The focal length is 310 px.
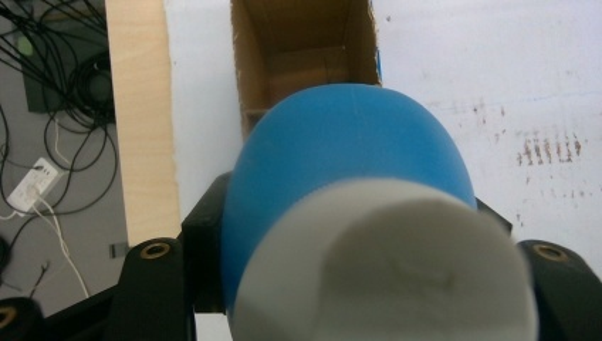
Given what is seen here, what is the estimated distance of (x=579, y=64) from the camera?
35.7 cm

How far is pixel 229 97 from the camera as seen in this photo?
385mm

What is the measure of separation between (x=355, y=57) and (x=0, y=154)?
56.33 inches

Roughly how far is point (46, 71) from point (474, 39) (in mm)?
1303

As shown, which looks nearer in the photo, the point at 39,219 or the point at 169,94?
the point at 169,94

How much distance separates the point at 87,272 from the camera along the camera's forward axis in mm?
1125

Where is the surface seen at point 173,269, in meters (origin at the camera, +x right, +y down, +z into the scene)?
(-0.030, 0.023, 0.073)

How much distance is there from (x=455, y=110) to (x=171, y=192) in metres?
0.374

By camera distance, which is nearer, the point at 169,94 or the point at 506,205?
the point at 506,205

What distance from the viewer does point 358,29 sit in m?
0.264

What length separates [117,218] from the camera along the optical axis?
1108 millimetres

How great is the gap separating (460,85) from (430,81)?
0.116 ft

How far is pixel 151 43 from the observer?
40.8cm

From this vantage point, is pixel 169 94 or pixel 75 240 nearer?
pixel 169 94

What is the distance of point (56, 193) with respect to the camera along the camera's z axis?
1121mm

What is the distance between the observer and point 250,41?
26.9 centimetres

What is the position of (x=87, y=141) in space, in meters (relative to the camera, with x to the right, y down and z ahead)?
(-0.772, -0.107, 1.103)
